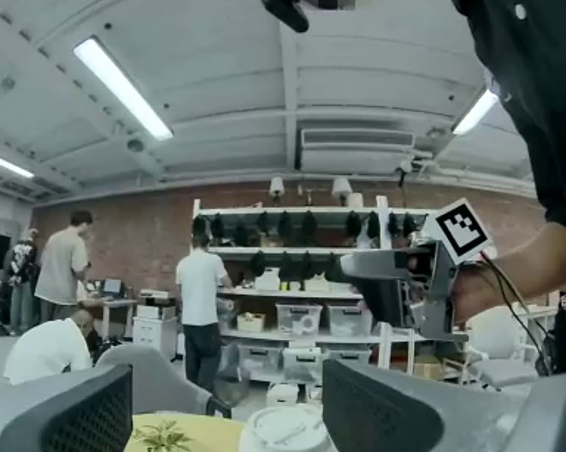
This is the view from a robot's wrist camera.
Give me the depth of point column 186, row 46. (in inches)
62.0
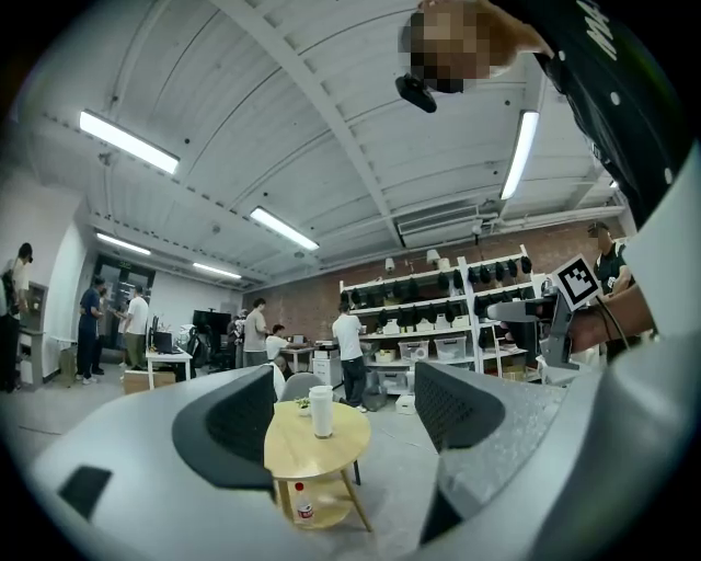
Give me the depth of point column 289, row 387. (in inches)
43.4
